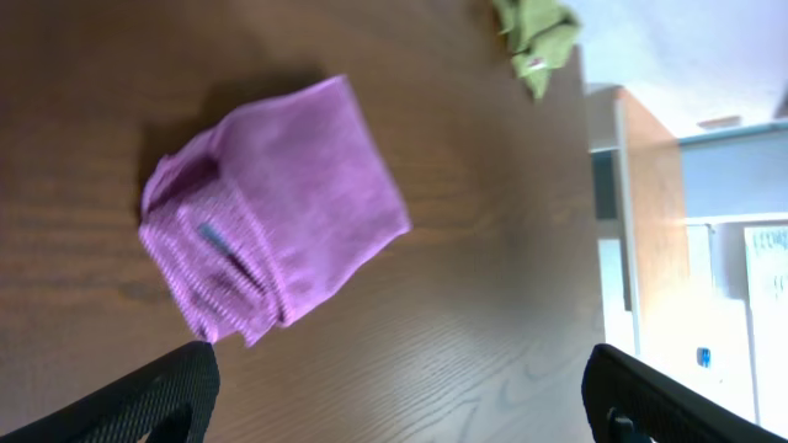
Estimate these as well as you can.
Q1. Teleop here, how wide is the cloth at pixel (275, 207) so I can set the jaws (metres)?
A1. About 0.14 metres across.

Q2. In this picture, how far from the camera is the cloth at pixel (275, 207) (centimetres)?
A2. Depth: 21 centimetres.

